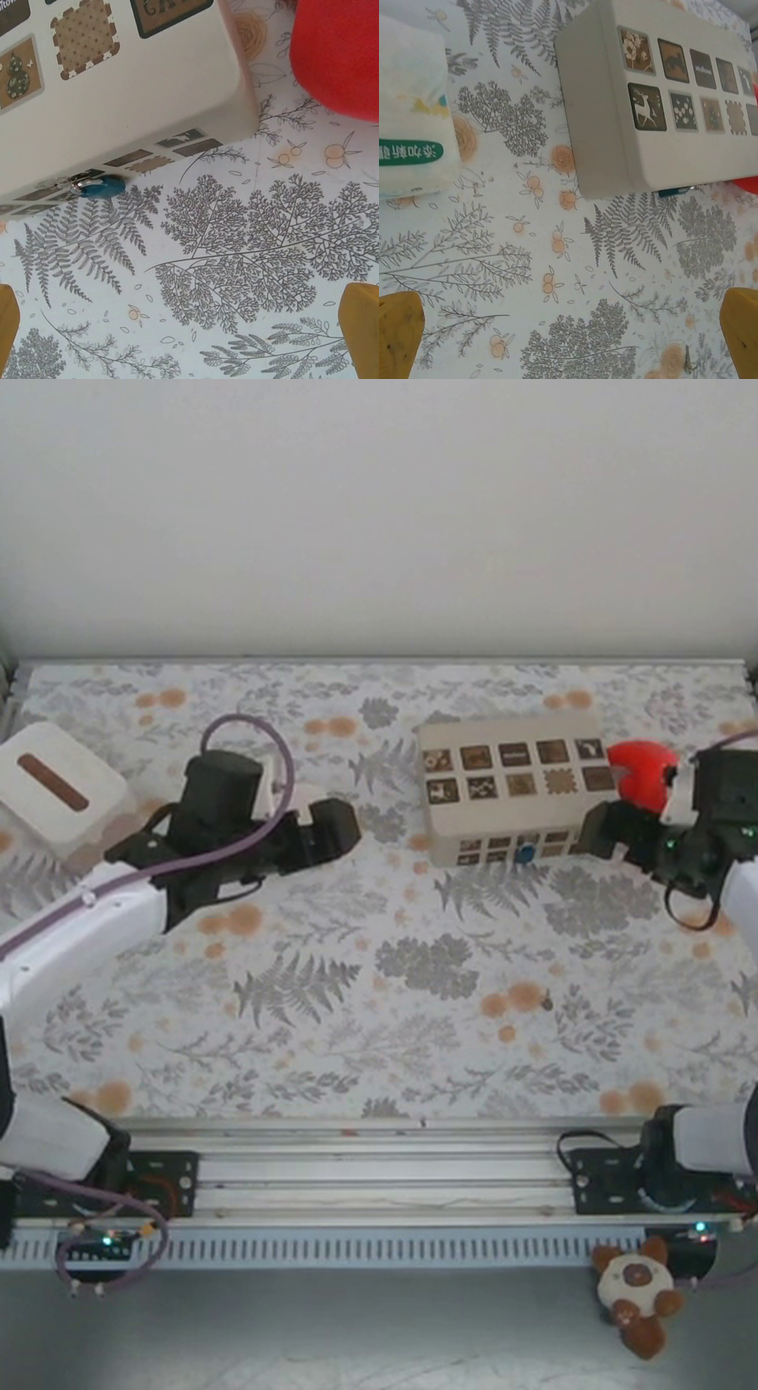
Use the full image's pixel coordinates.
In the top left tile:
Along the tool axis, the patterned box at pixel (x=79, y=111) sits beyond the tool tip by 10.1 centimeters.
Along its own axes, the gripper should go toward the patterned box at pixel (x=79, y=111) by 5.3 centimeters left and 3.1 centimeters up.
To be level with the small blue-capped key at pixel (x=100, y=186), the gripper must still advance 13.0 centimeters.
